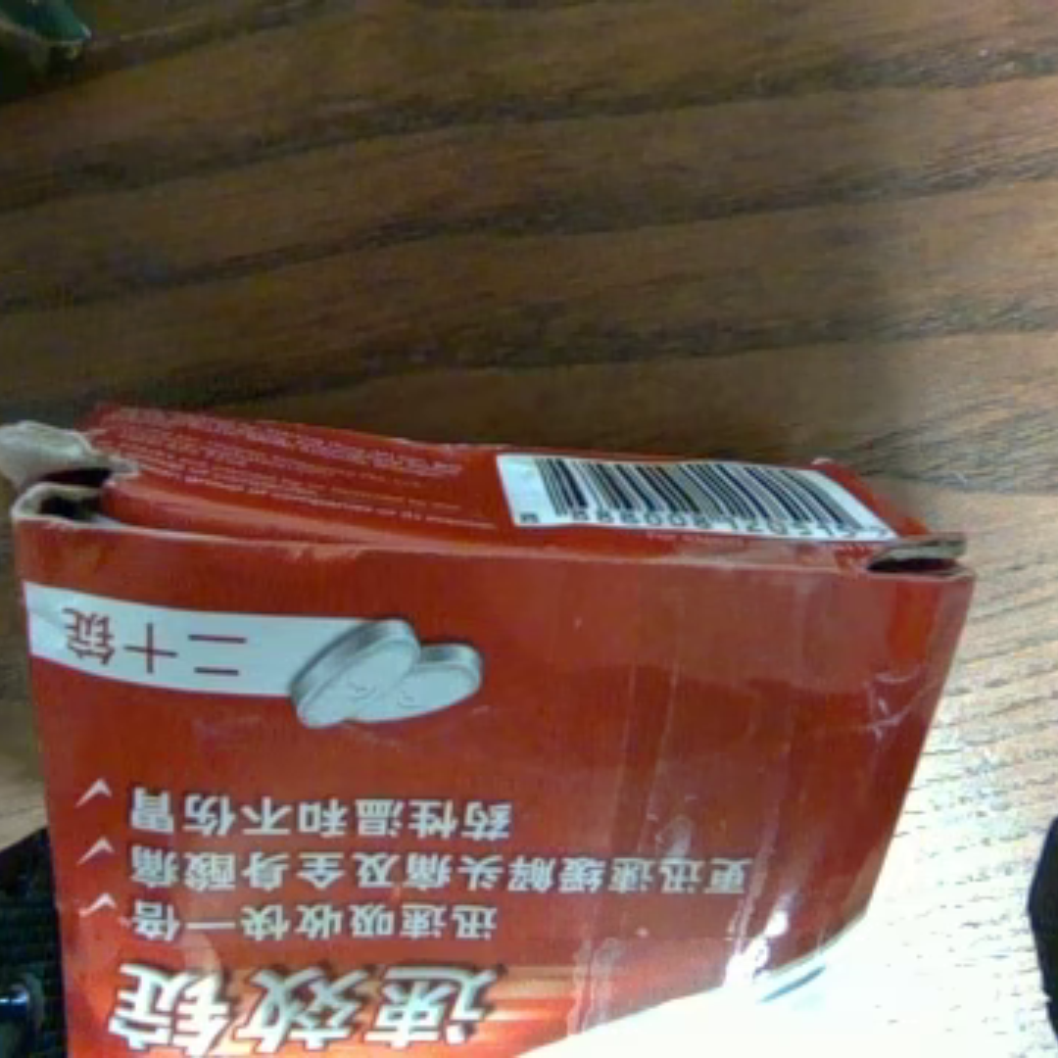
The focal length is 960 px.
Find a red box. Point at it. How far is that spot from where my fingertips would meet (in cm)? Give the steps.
Where the fingertips would meet: pixel (542, 869), depth ≈ 9.5 cm
Red box: pixel (489, 700), depth ≈ 6.6 cm
Ahead = object depth − fingertip depth = 6.6 − 9.5 = -2.9 cm
Right of the fingertips ≈ -0.3 cm
Down from the fingertips ≈ -2.2 cm
Straight-line distance = √(ahead² + right² + down²) = √((-2.9)² + (-0.3)² + (-2.2)²) = 3.7 cm
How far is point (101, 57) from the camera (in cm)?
8.5
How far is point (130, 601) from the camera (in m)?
0.060
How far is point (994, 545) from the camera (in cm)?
10.9
